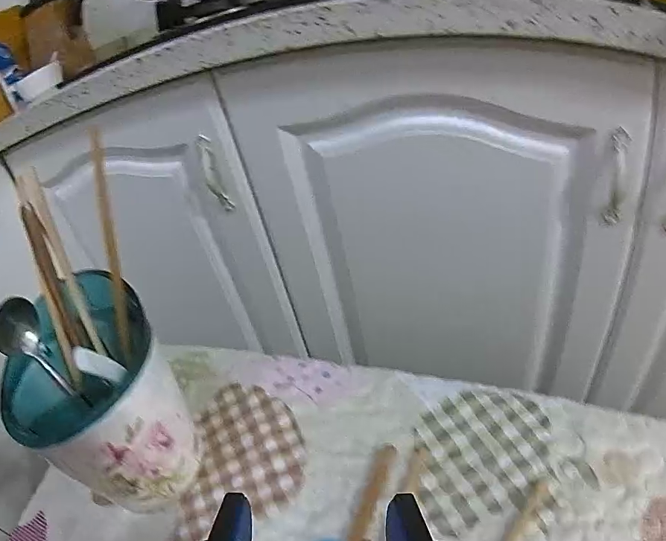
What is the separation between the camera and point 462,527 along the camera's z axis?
0.780 ft

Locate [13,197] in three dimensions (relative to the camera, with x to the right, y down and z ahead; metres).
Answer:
(-0.548, -0.167, 0.666)

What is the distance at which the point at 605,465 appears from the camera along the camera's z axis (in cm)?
24.6

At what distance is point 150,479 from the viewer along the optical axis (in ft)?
0.864

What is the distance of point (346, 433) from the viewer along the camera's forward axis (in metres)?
0.310

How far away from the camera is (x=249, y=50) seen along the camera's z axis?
0.419 meters

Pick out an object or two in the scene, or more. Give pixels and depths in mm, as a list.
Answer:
- white spoon (99, 365): 224 mm
- floral cup (129, 452): 241 mm
- quilted table (568, 460): 256 mm
- metal spoon (17, 326): 266 mm

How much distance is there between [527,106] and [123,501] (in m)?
0.481

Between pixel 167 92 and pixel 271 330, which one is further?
pixel 271 330

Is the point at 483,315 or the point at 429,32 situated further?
the point at 483,315

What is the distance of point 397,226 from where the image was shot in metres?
0.537

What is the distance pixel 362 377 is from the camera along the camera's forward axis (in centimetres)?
34.9

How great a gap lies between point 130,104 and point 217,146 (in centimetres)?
13.1

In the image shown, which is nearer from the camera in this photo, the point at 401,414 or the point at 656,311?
the point at 401,414

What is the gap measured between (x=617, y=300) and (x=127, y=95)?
64.1cm

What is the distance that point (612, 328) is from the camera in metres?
0.511

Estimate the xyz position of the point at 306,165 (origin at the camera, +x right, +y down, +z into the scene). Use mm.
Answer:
(-29, -122, 521)

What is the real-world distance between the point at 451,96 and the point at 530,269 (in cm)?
22.1
